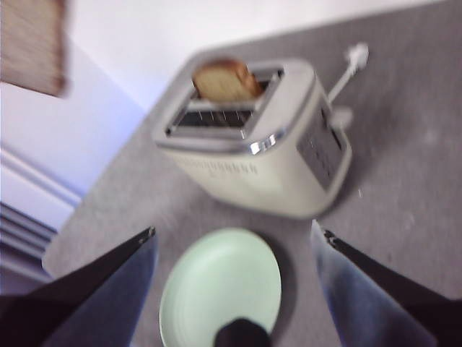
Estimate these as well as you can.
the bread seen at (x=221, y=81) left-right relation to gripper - Left.
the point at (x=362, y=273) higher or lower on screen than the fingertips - Lower.
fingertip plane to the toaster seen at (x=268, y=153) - 23.3 cm.
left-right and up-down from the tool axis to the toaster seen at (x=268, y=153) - Right: 3.7 cm; down: 4.0 cm.
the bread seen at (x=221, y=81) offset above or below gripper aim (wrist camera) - Up: 2.8 cm.
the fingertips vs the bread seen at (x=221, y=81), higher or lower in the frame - Lower.
